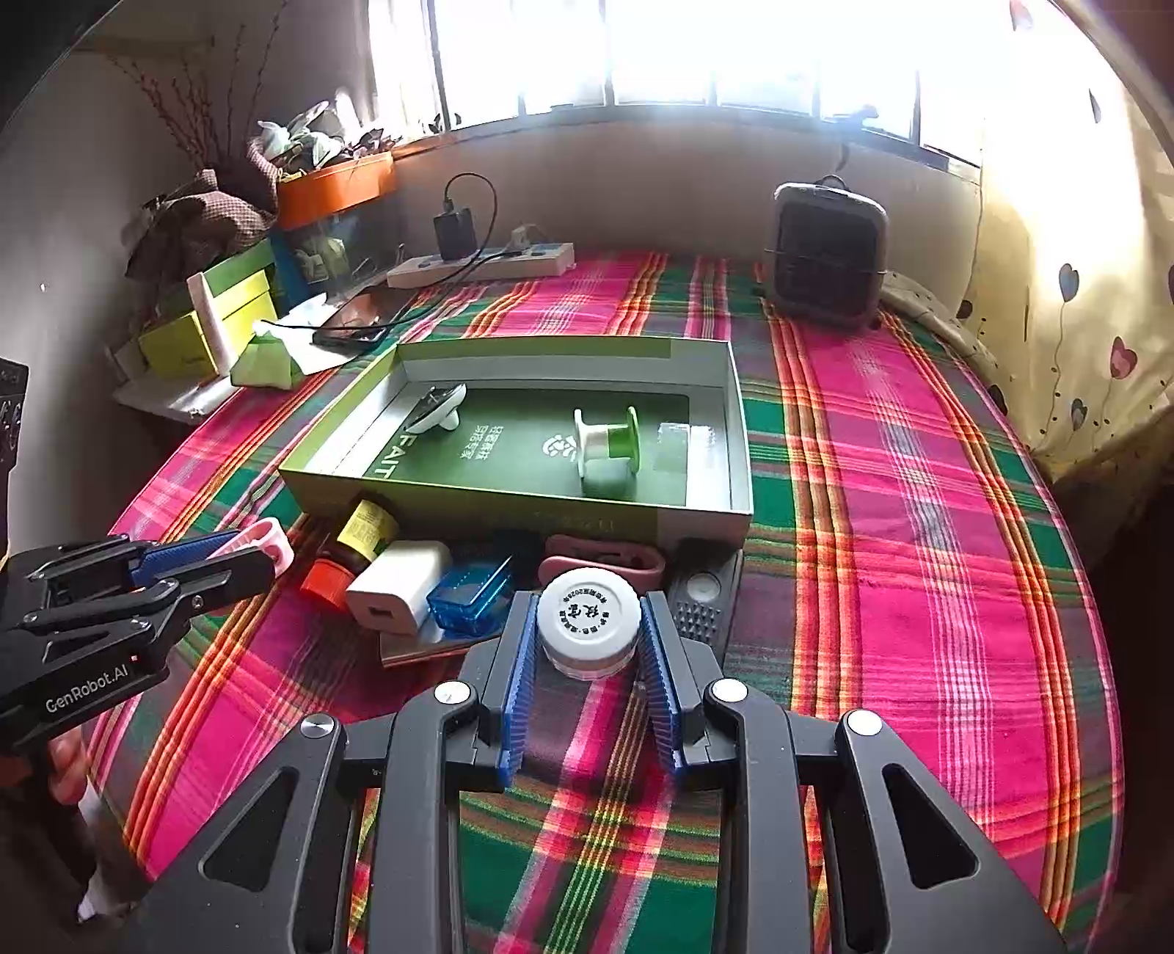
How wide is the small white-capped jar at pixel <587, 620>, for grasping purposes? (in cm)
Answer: roughly 2.5 centimetres
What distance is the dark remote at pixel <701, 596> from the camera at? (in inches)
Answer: roughly 6.1 inches
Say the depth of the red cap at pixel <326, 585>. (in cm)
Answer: roughly 16.3 centimetres
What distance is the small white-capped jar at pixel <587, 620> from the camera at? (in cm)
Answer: roughly 10.9 centimetres
